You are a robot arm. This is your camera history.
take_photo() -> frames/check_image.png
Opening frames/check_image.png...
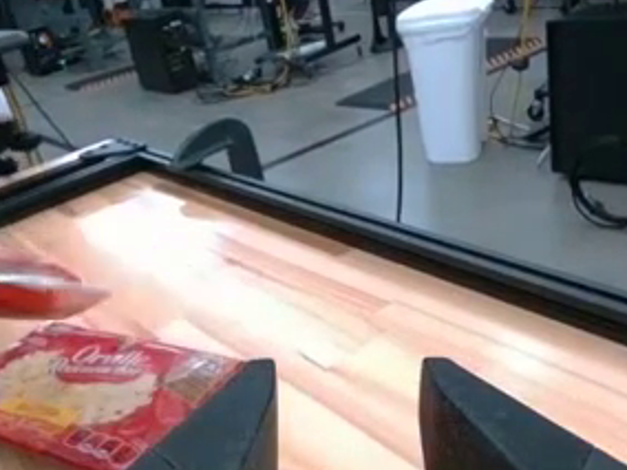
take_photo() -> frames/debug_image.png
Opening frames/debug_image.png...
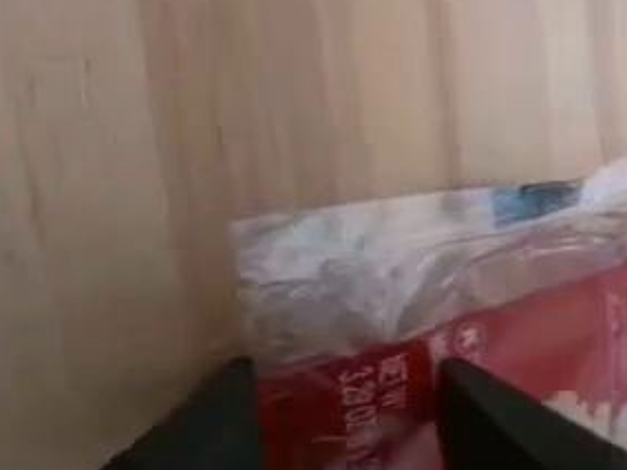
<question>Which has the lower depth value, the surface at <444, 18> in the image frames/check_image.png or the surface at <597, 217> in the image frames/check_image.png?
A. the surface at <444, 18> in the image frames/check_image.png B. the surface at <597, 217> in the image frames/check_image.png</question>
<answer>B.</answer>
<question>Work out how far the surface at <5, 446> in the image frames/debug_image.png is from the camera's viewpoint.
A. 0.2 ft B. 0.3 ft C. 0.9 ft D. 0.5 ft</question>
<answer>B.</answer>
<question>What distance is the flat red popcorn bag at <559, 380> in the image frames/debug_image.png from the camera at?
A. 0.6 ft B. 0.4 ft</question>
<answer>B.</answer>
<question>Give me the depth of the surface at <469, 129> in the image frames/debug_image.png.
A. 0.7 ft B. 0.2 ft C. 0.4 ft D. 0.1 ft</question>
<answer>C.</answer>
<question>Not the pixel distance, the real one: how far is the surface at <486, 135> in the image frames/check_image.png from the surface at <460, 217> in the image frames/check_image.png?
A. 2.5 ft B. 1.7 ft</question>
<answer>A.</answer>
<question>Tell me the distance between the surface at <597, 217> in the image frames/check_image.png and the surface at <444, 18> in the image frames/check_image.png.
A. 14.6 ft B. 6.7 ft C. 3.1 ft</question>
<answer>C.</answer>
